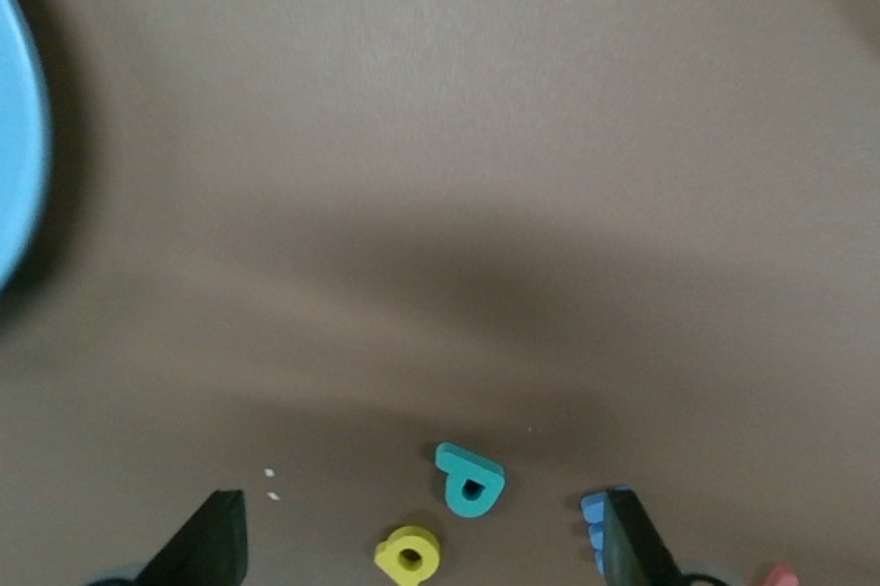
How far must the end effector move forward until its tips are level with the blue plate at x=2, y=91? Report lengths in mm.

59 mm

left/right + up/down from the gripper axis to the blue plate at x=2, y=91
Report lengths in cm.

left 15.4 cm / up 12.2 cm

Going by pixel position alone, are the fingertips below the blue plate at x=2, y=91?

yes

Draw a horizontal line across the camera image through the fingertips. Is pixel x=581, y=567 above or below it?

below

